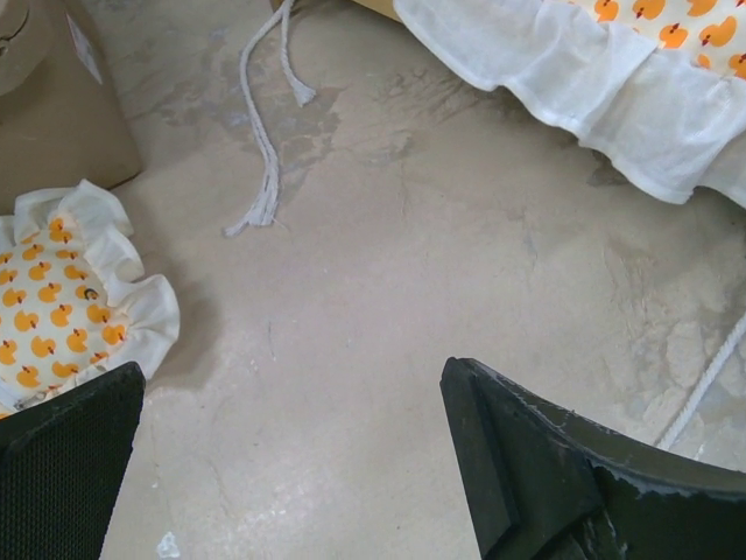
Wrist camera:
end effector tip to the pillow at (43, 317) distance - 270 millimetres
